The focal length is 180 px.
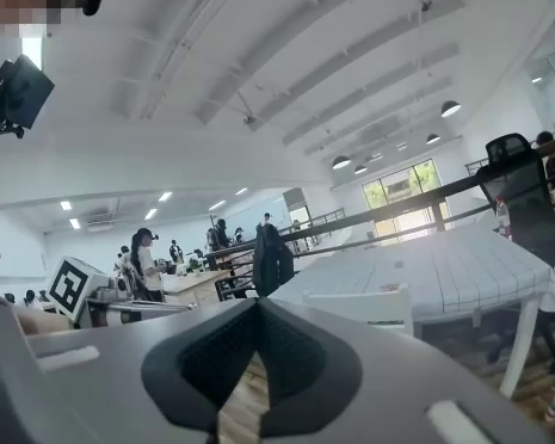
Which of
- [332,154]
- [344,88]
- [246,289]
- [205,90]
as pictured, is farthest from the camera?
[332,154]

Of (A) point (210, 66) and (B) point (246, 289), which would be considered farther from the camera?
(A) point (210, 66)

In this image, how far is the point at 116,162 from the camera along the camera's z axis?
6.457ft

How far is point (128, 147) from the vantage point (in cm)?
211.9

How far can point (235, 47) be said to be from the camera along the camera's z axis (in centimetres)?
188.4

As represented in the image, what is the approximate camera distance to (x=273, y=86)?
303.6 centimetres

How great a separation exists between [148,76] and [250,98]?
1923 millimetres

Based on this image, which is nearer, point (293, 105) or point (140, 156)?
point (140, 156)

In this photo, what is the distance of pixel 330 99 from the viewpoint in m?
3.855

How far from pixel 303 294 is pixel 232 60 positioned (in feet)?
10.392

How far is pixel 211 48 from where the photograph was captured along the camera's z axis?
1750 millimetres

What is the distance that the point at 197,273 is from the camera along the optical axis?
8.435 ft

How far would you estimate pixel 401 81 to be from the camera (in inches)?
127.82

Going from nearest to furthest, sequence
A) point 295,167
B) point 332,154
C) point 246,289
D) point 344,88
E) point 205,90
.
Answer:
point 246,289 → point 205,90 → point 344,88 → point 295,167 → point 332,154

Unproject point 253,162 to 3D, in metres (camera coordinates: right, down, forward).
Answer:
(-0.550, -1.395, 4.086)

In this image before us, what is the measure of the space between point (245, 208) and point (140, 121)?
362.6cm

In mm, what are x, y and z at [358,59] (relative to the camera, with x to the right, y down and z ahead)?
(1587, -2969, 2502)

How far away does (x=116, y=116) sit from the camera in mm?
1952

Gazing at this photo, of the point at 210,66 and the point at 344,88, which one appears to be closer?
the point at 210,66

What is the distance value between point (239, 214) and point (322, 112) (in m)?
3.724

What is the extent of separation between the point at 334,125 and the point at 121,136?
17.042ft

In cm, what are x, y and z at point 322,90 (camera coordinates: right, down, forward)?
(106.7, -290.2, 342.1)

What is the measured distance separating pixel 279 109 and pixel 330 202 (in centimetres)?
333.9
